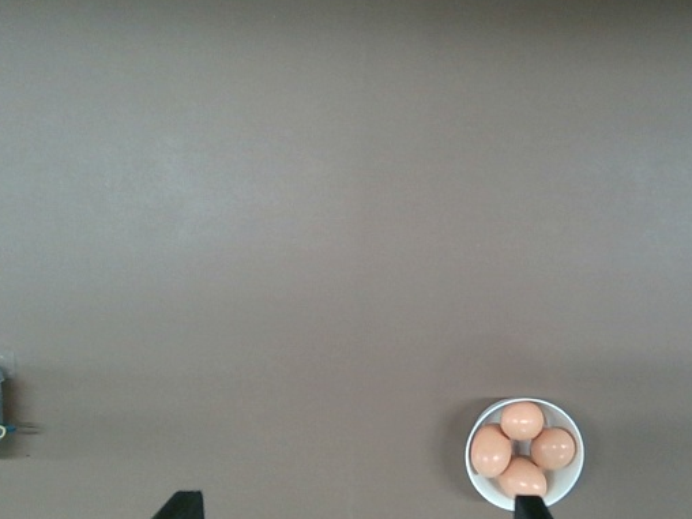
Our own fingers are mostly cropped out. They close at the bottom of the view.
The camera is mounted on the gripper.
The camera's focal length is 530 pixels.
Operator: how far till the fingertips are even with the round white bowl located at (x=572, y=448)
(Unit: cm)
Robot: 35.3
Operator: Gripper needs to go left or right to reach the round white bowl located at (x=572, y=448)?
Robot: right
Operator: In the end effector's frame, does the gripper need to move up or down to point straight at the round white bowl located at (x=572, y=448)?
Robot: down
